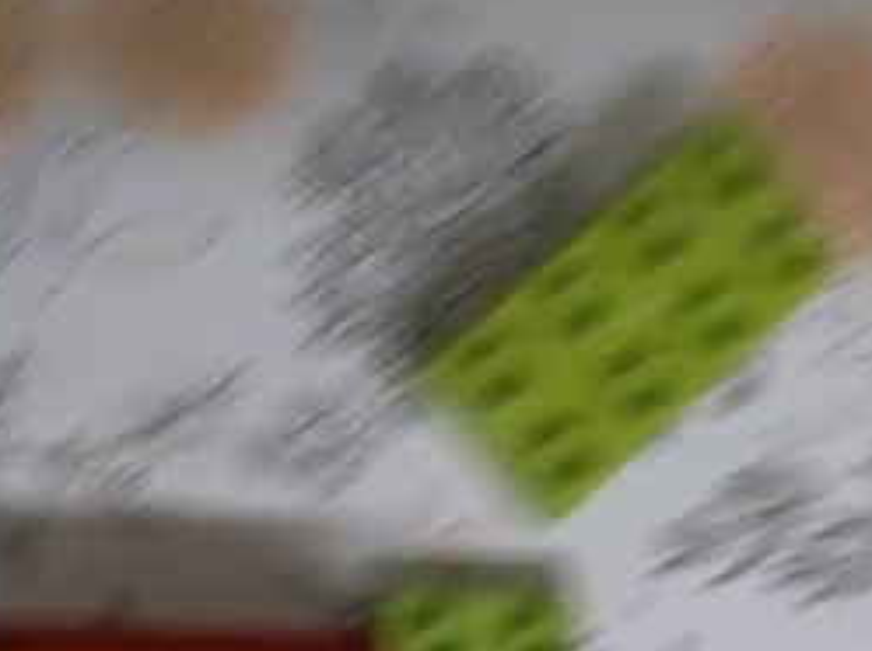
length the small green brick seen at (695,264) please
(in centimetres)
6.3 cm
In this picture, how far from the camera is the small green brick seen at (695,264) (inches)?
8.2 in
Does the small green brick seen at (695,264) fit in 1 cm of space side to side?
no
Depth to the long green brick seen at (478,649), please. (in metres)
0.217 m
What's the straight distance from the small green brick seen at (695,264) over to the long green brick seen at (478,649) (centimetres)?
6.9 cm
